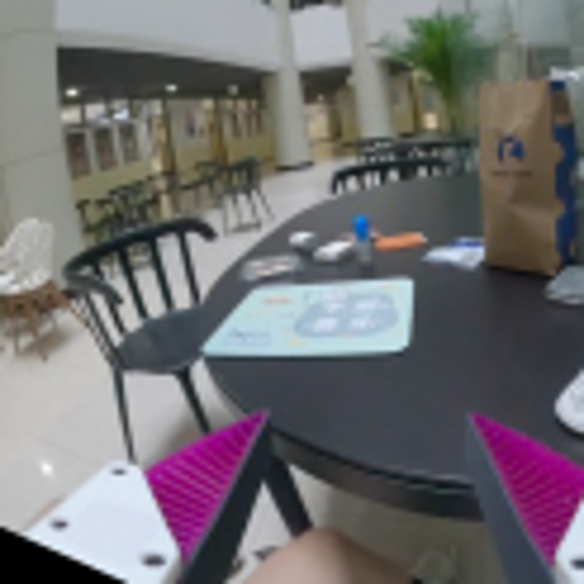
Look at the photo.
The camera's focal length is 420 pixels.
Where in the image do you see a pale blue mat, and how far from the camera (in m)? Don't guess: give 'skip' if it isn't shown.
(320,320), 0.548 metres

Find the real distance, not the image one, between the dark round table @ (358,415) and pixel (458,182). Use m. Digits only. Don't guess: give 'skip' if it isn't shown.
1.224

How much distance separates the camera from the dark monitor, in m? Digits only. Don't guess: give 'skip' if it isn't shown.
skip

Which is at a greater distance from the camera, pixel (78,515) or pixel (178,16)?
pixel (178,16)

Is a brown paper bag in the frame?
yes

